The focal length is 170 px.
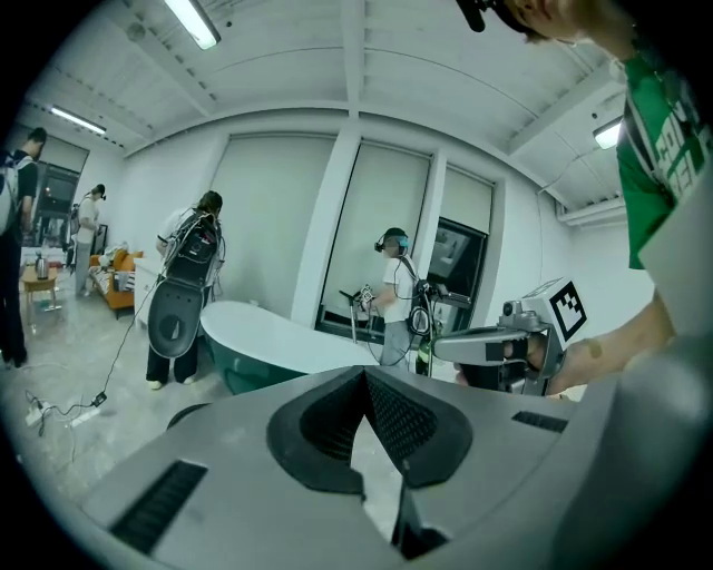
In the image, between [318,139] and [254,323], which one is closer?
[254,323]

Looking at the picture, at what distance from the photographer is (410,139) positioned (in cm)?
141.4

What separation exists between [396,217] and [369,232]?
0.319m

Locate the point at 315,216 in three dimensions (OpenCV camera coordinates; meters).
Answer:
(-0.384, -0.609, 1.449)

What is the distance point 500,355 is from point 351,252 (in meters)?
1.604

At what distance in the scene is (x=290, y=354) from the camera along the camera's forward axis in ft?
3.647

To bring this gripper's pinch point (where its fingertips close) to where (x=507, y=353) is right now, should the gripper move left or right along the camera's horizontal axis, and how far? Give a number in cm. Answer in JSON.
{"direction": "right", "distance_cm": 14.3}

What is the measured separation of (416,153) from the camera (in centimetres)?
154.6

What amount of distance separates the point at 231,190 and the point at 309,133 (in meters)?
1.156

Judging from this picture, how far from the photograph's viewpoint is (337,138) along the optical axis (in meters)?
1.539

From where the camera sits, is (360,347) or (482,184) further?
(482,184)

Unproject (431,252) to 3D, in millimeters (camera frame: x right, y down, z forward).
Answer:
(681, -288, 1470)

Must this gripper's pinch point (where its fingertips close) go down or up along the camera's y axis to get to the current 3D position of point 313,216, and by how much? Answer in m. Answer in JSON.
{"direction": "up", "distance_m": 0.664}

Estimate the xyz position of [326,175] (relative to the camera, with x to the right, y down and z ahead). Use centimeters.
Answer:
(-29.6, -103.1, 143.0)

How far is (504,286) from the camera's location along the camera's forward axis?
56.01 inches

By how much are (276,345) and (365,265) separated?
1086 millimetres

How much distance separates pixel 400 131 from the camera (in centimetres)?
134.9

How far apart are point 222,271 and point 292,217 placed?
103.6 centimetres

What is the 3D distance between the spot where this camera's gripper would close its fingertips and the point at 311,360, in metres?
1.160

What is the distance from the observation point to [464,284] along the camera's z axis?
1710 mm

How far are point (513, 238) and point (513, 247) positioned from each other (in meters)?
0.099

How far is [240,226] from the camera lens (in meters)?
1.617

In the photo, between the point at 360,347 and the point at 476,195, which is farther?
the point at 476,195

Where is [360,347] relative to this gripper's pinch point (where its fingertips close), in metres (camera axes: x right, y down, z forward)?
(0.012, 0.494, 1.255)

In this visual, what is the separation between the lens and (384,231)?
1.655 meters
